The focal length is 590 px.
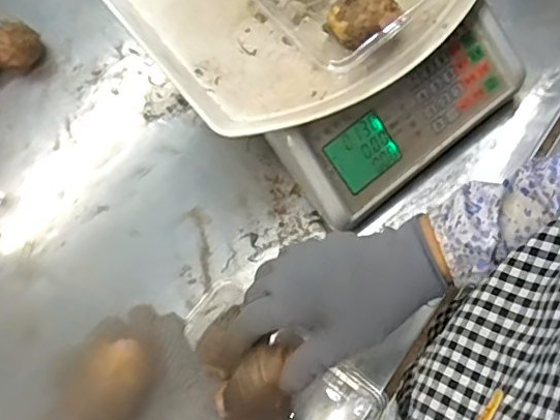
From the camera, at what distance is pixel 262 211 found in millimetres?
566

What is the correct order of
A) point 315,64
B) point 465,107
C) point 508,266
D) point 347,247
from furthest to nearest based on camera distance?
point 465,107
point 315,64
point 347,247
point 508,266

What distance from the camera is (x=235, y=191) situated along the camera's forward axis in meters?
0.575

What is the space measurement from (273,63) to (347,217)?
143mm

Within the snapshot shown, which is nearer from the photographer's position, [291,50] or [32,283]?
[291,50]

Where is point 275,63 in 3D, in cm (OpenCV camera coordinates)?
(-0.2, -11.7, 47.7)

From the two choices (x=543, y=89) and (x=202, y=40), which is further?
(x=543, y=89)

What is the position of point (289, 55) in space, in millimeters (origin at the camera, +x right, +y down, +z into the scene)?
(9, -124, 478)

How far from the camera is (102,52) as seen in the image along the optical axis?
2.108 ft

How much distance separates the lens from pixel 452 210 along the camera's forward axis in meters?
0.372

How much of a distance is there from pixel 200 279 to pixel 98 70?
0.815ft

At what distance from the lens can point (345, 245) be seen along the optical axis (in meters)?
0.401

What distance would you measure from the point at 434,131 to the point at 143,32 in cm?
26.1

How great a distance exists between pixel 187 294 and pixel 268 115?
18.8 cm

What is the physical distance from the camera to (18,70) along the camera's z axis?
638mm

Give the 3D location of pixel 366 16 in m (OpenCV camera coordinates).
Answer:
(0.065, -0.144, 0.435)

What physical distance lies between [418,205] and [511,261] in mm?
228

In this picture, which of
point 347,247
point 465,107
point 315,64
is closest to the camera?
point 347,247

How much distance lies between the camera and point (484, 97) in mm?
539

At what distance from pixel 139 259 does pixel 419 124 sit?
28.2cm

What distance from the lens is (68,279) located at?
0.565 metres

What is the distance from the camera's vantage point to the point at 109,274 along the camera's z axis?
1.840ft

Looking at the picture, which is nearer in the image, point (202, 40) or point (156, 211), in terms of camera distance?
point (202, 40)
